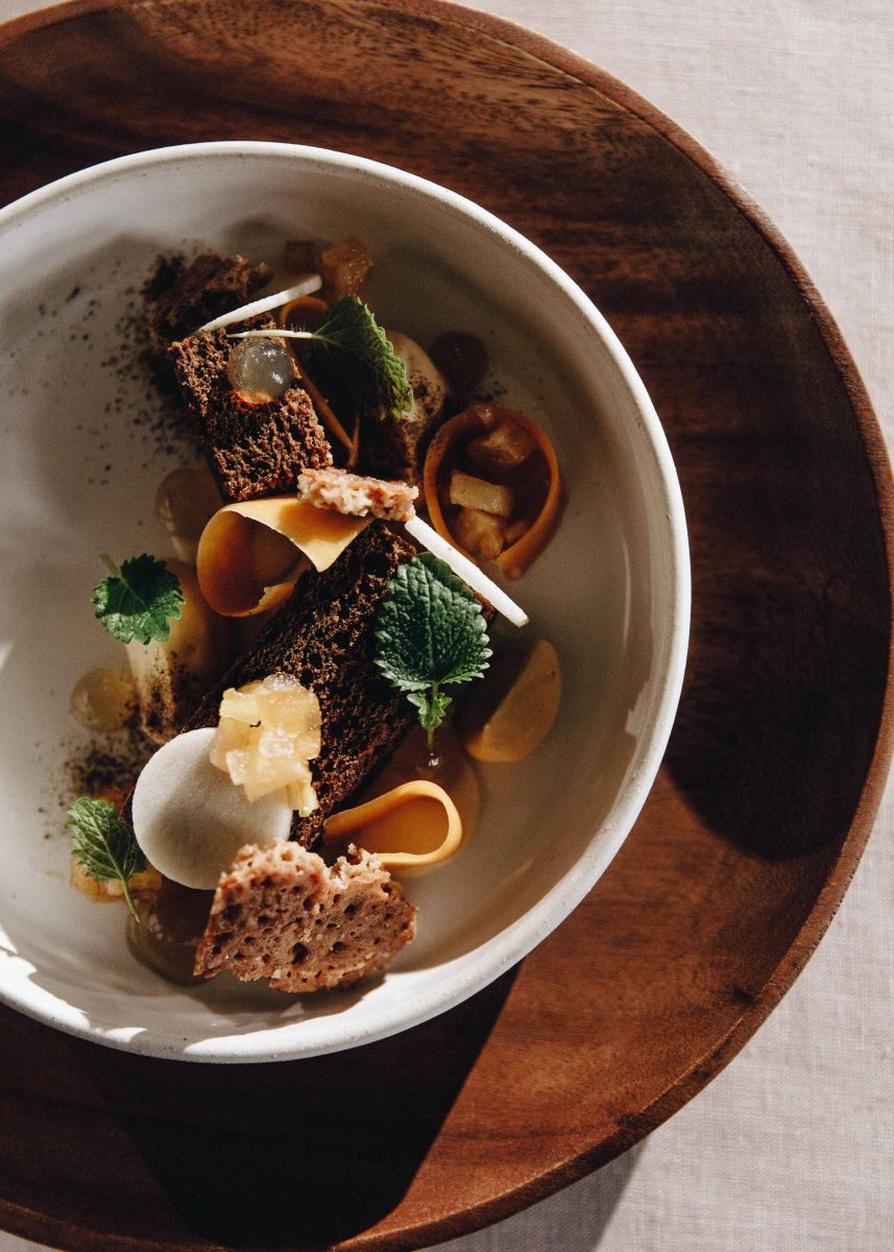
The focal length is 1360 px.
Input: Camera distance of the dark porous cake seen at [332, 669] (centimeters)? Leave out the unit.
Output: 28.1
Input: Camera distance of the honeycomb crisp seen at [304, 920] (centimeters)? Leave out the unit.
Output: 26.4
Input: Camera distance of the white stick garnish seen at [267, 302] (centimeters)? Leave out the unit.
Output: 28.1
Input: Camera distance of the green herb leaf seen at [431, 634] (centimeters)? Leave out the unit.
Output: 27.6
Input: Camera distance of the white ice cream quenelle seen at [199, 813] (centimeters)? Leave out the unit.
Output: 27.2
